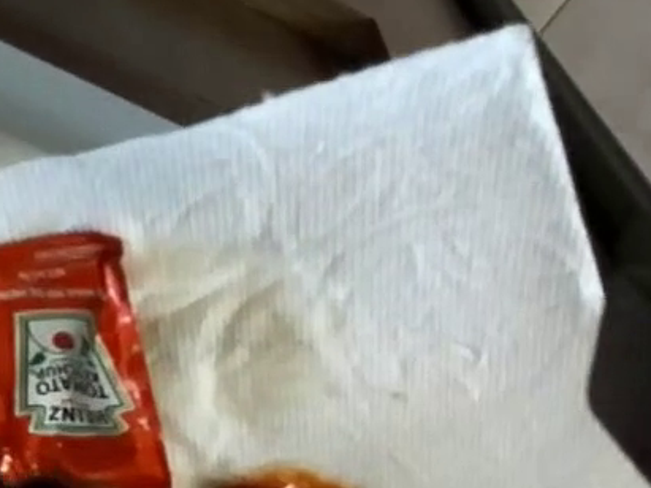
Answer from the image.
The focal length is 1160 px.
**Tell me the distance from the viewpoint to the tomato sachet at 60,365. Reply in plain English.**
Maybe 231 millimetres.

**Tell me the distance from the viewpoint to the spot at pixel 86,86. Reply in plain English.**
Maybe 245 millimetres.

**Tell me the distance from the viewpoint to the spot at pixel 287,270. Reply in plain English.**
Maybe 236 millimetres.

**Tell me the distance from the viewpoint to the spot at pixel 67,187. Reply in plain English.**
Maybe 218 millimetres.

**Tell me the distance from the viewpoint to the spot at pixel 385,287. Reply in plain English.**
Maybe 243 millimetres.

